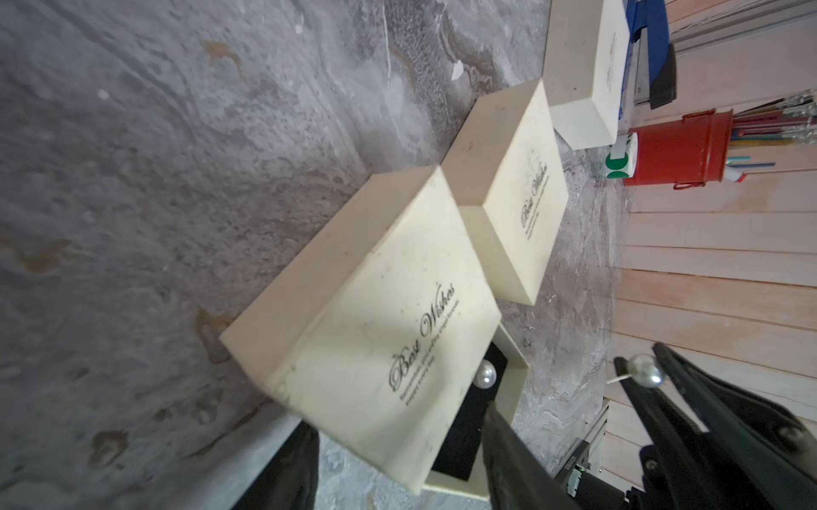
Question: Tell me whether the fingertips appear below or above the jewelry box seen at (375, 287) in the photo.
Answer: below

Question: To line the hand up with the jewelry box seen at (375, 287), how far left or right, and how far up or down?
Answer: left: 0.7 cm, up: 4.8 cm

